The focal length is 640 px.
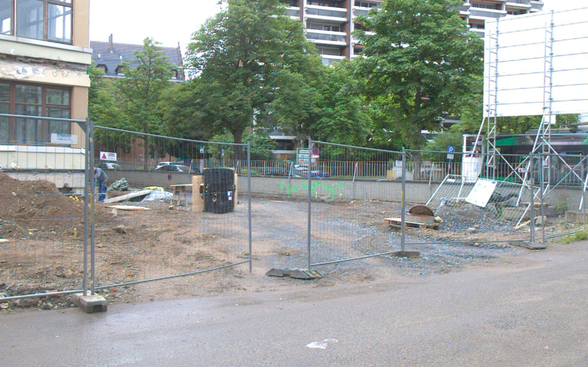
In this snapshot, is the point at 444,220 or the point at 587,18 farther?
the point at 587,18

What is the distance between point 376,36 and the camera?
32.0 m

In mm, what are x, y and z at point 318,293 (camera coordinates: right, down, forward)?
(316, 1344, 8195)

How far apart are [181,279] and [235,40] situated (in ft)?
103

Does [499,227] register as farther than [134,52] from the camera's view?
No

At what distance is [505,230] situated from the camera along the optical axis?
55.8 ft

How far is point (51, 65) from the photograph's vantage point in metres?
26.7

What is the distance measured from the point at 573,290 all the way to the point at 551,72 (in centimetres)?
1558

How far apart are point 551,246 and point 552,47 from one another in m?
10.9

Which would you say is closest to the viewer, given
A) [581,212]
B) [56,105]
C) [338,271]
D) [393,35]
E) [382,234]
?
[338,271]

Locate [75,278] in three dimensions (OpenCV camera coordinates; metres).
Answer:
(-3.10, 1.28, 8.94)

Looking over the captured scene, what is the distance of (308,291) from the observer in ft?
27.3

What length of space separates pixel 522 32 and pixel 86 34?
1803 centimetres

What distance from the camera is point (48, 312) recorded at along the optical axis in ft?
22.2

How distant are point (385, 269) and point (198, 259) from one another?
10.4ft

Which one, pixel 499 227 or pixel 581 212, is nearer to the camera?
pixel 499 227

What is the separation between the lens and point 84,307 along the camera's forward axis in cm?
696

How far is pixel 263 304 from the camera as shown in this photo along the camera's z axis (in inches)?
295

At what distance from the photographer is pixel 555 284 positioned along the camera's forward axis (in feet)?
30.7

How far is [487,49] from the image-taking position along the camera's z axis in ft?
78.9

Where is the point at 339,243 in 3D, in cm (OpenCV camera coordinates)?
(103, 128, 1438)

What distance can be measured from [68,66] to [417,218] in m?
17.7

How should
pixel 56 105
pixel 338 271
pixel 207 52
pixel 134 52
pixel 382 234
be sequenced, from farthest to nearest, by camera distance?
pixel 134 52
pixel 207 52
pixel 56 105
pixel 382 234
pixel 338 271
